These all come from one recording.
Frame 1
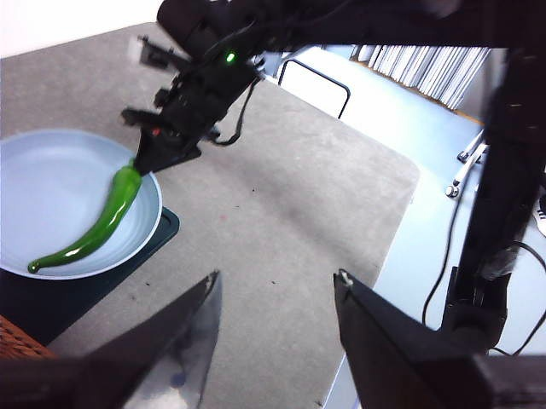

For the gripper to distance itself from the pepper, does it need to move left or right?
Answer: right
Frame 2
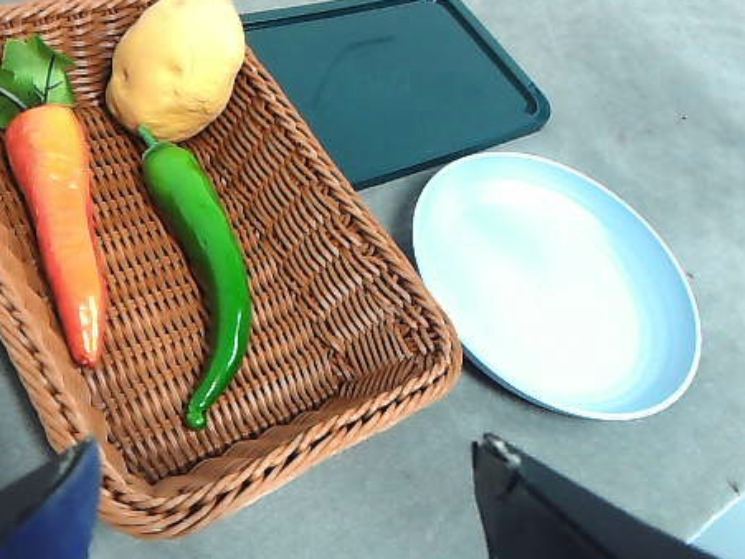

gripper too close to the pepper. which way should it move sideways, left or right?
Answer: right
